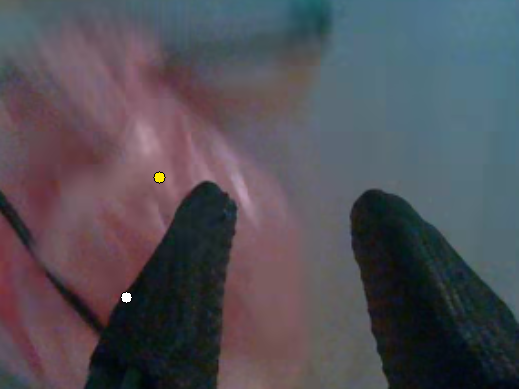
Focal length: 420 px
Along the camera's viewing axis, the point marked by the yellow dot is 0.187 metres out.
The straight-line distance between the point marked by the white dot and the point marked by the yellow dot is 0.125 metres.
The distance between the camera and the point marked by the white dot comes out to 0.067 metres.
